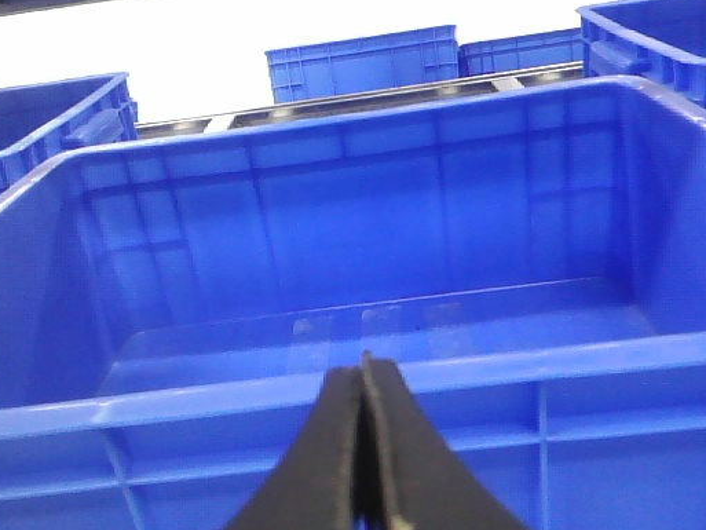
### Which one's nearer, point x=295, y=450 or point x=494, y=459?
point x=295, y=450

### Given point x=308, y=453 and point x=518, y=113, return the one closer to the camera.
point x=308, y=453

### Okay, point x=98, y=471 versus point x=659, y=163: which one's closer to the camera?
point x=98, y=471

### Find the distance between point x=599, y=147 and the camera. Use centimetres. Just the number.
49.9

### what's the real distance point x=308, y=453 to point x=599, y=147
Use centimetres. Just the number.
46.7

### Please give distance of point x=295, y=450 from point x=518, y=113. Use centimetres. Just the number.
44.0

